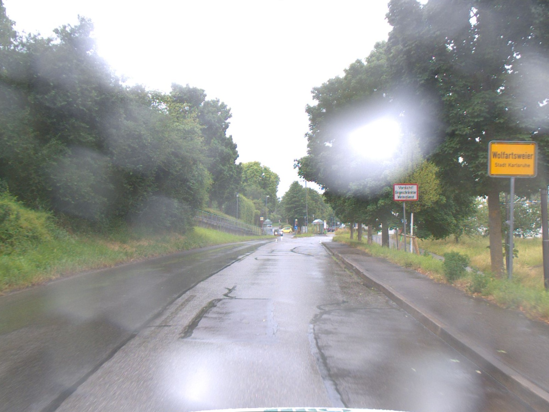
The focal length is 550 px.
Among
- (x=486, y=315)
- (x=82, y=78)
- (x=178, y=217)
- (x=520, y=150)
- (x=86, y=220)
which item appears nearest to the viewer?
(x=486, y=315)

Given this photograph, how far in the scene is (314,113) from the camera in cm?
3221

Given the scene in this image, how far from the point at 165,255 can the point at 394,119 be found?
14188 mm

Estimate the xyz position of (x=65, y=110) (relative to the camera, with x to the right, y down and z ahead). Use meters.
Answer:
(-6.28, -2.73, 16.65)

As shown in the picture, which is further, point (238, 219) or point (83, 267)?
point (238, 219)

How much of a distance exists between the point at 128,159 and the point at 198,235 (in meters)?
15.8

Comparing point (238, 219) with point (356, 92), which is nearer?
point (356, 92)

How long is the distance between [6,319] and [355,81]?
2450 centimetres

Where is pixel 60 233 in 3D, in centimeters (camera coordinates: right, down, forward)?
(-580, 72, 1504)

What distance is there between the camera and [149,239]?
78.4ft

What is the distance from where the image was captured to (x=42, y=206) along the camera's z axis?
1565cm

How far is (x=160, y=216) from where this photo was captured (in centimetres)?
2521

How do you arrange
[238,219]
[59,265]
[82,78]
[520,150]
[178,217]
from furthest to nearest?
1. [238,219]
2. [178,217]
3. [82,78]
4. [59,265]
5. [520,150]

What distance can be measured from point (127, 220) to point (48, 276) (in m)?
12.4

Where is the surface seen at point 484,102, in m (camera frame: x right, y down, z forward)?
(4.52, -2.11, 11.88)

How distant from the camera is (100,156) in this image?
17.9 m

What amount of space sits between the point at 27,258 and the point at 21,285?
136 cm

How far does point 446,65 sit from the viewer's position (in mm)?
12239

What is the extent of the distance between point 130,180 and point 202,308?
12.5m

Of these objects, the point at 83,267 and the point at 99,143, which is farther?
the point at 99,143

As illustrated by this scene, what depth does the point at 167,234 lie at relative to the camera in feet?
93.8

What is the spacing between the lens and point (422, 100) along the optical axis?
1346 cm

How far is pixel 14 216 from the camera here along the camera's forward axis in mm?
13302
